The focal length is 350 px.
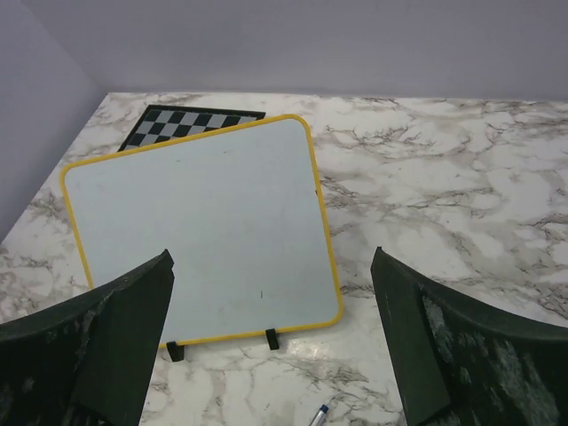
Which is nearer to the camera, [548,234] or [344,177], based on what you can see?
[548,234]

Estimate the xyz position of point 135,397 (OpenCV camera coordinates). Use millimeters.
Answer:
(-52, 62, 118)

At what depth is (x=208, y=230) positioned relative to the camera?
464 mm

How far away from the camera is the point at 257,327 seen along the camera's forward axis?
1.566ft

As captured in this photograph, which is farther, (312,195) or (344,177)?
(344,177)

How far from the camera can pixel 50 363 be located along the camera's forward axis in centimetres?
7.5

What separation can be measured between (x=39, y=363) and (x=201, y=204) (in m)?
0.395

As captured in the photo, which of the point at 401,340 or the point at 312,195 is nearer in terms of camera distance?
the point at 401,340

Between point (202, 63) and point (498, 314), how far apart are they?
2.631 feet

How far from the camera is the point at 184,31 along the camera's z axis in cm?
69.9

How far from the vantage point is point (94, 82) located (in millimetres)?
943

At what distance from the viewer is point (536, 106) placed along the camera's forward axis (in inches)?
22.63

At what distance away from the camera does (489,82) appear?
0.587 meters

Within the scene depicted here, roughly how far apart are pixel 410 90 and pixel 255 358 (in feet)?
1.777

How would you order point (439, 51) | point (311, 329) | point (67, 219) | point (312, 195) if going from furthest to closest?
1. point (67, 219)
2. point (439, 51)
3. point (311, 329)
4. point (312, 195)

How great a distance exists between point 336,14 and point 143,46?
0.452 meters

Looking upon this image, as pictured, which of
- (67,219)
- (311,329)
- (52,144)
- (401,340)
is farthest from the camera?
(52,144)

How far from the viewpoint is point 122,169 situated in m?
0.464

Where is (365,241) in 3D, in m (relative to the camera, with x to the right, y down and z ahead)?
(0.121, 0.041, 0.536)

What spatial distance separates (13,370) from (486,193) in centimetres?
58.3

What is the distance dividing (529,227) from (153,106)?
79.1cm

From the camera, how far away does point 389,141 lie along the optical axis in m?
0.619

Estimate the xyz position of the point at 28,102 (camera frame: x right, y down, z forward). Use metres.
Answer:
(-0.599, -0.261, 0.800)
